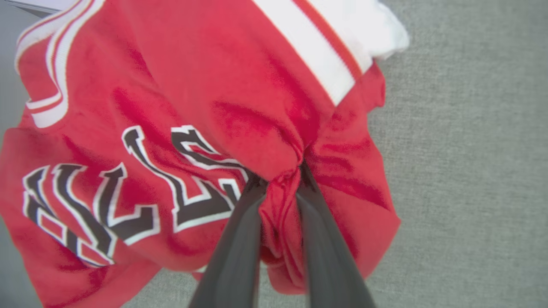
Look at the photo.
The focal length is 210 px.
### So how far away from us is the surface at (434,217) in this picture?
10.7 centimeters

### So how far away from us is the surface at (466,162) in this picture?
10.3 centimeters

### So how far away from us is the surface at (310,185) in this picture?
8.1 centimeters

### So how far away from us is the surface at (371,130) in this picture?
10.8 centimeters

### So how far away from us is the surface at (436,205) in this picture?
10.6 centimeters

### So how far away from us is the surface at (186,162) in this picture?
11.2 centimeters

